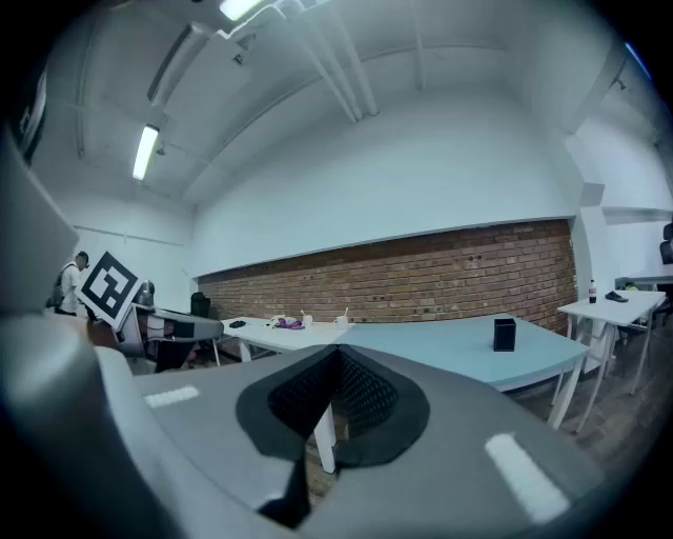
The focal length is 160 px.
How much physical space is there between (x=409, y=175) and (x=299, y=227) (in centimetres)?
104.1

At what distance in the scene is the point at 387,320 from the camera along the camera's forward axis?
1183 mm

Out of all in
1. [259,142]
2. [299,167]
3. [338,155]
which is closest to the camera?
[338,155]

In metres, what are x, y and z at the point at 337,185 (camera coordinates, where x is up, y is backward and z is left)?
(0.725, -1.305, 0.011)

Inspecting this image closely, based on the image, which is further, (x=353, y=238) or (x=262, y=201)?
(x=262, y=201)

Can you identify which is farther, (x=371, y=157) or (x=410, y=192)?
(x=371, y=157)

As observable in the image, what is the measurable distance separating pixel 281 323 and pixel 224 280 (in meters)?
1.61

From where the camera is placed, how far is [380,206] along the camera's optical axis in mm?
1140

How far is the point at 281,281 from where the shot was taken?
165.7cm

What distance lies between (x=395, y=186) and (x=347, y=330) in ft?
3.71

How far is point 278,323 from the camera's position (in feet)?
4.15

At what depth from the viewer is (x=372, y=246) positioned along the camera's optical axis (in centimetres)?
127.9

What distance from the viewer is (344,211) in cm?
126.0

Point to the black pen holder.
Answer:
(506, 335)

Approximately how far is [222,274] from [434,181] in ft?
9.66

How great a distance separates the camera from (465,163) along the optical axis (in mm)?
877

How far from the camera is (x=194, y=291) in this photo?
8.656ft

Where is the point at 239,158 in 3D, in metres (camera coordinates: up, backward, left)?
(1.651, -1.880, 1.486)
